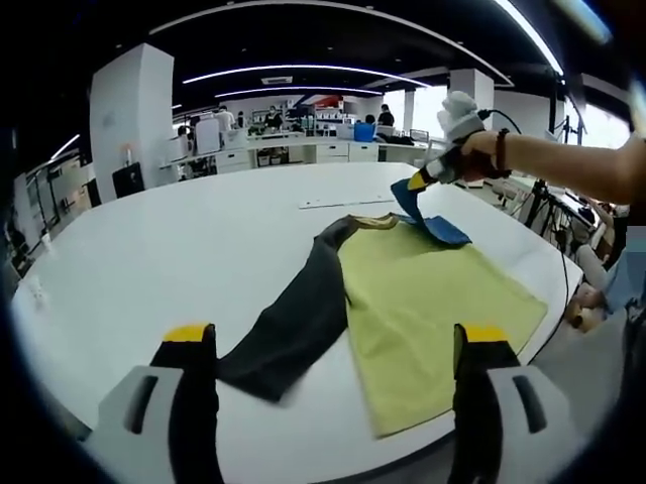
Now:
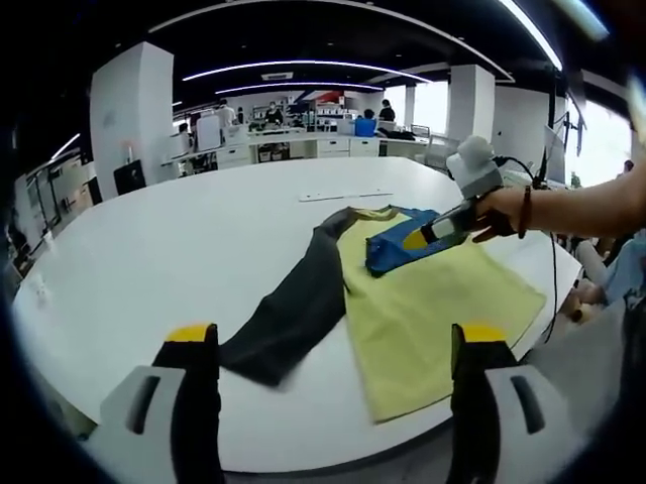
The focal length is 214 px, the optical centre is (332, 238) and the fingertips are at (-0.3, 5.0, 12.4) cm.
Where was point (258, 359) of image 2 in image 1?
[259, 374]
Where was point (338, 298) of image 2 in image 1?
[340, 311]
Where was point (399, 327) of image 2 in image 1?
[402, 340]
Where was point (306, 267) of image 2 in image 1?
[306, 278]
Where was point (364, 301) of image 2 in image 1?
[366, 314]
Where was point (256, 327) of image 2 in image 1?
[256, 340]
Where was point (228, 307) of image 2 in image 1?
[229, 313]
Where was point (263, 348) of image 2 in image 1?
[264, 363]
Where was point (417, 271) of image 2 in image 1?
[419, 281]
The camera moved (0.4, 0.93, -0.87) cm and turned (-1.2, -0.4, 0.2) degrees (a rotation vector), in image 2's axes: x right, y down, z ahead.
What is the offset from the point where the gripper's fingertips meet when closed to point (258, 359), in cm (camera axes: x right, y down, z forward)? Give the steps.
Same point in image 1: (259, 374)
Lens distortion: too large to triangulate
Depth by eye ≈ 20.0 cm
Right of the camera ≈ -8.1 cm
Down from the camera ≈ 13.4 cm
Offset = (right, down, depth) - fingertips = (-8.1, 13.4, 20.0) - (-0.3, 5.0, 12.4) = (-7.8, 8.4, 7.6) cm
Between the fingers? no
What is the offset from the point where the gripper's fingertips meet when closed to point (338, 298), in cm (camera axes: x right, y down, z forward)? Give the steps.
Same point in image 1: (340, 311)
Lens distortion: small
Without the rotation = (340, 311) rotated by (1.2, 0.4, -0.2) degrees = (342, 306)
Parallax in y = 306 - 298 = 8 px, too small to triangulate
Depth by eye ≈ 28.6 cm
Right of the camera ≈ 0.9 cm
Down from the camera ≈ 8.2 cm
Offset = (right, down, depth) - fingertips = (0.9, 8.2, 28.6) - (-0.3, 5.0, 12.4) = (1.2, 3.2, 16.2) cm
Between the fingers? no
